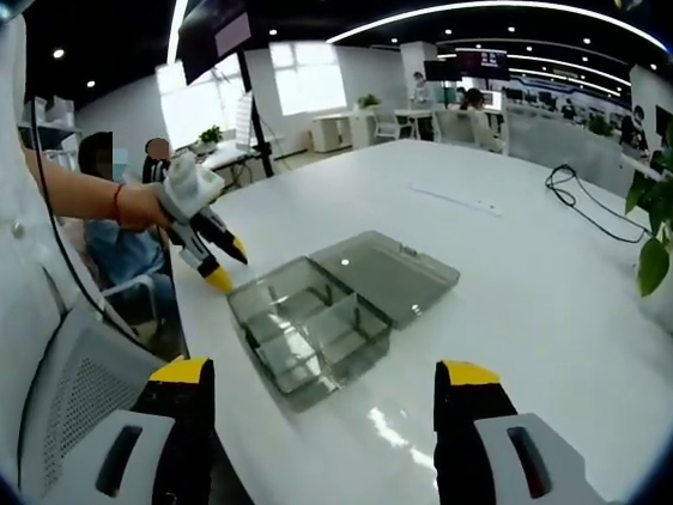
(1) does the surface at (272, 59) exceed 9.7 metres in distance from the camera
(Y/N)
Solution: N.
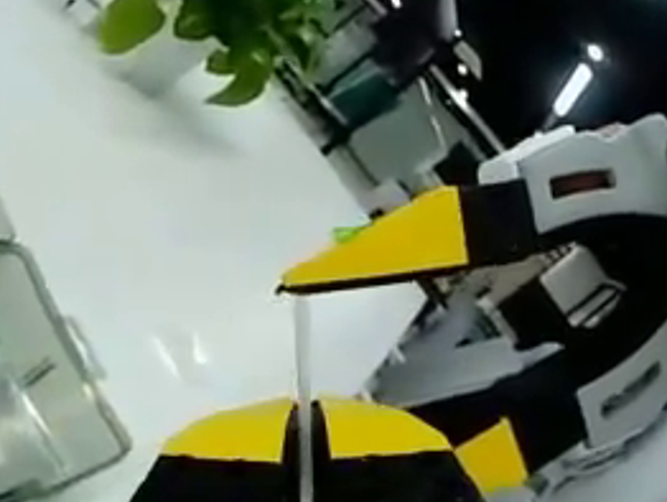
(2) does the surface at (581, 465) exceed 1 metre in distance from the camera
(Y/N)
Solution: Y.
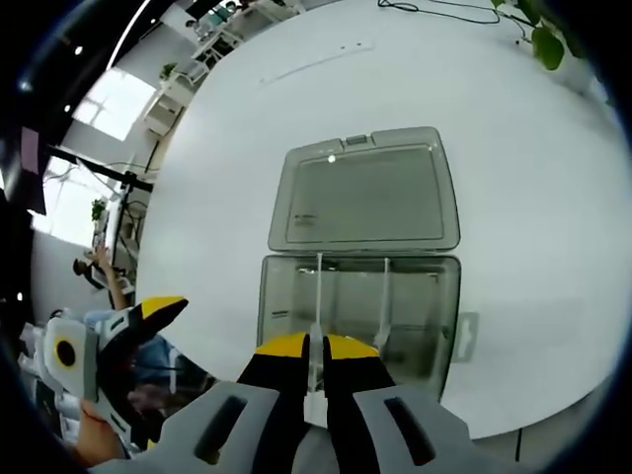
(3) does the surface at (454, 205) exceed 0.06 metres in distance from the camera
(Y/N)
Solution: Y.
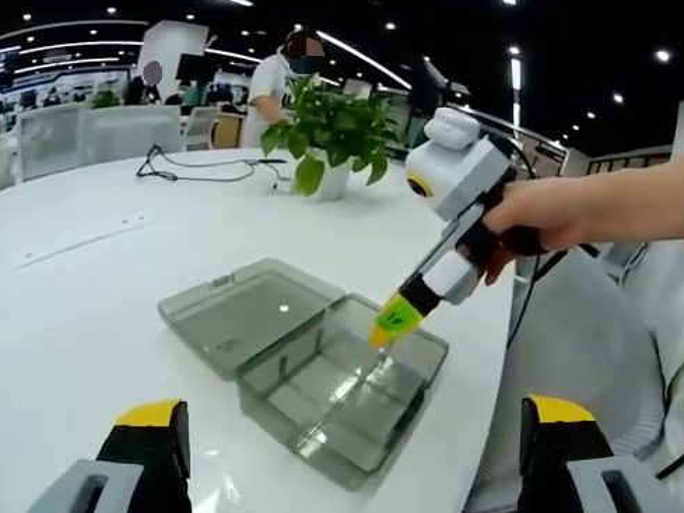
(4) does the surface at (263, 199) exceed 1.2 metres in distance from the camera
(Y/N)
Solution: N.
